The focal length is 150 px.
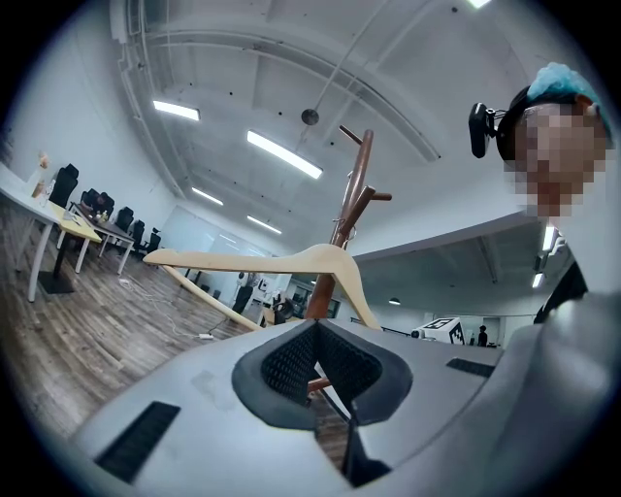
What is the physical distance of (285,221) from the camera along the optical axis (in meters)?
5.565

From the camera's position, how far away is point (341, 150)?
2.289m

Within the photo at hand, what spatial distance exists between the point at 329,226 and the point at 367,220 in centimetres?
183.3

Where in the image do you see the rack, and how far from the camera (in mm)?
[347, 203], 284 mm

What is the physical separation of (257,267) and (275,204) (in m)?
4.959

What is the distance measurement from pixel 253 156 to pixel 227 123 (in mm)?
969

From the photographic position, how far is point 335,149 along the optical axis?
2.311 m

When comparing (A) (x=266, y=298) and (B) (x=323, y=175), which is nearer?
(B) (x=323, y=175)

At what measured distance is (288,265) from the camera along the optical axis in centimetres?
19.2

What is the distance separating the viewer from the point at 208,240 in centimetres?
461.8

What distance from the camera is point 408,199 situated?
71.68 inches

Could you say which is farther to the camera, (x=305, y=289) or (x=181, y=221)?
(x=305, y=289)

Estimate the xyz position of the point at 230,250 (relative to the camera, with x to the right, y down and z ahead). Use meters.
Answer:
(-2.956, 0.103, 4.884)

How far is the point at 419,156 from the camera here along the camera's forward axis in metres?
1.613

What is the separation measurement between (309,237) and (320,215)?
5.509 feet

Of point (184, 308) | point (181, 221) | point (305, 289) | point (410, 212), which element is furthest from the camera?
point (305, 289)

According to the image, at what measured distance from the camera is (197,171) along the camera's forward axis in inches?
164.41

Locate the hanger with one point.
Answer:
(292, 262)

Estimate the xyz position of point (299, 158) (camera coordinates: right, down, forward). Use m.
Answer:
(-0.176, -1.213, 1.800)
